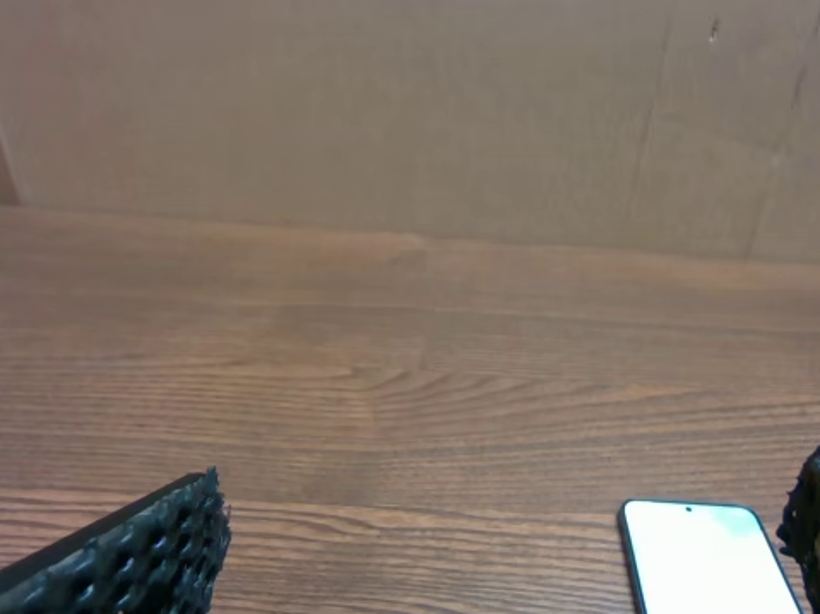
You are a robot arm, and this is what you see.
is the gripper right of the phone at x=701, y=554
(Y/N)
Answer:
N
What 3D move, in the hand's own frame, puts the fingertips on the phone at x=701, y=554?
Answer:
right: 4.2 inches / down: 6.4 inches / forward: 5.0 inches
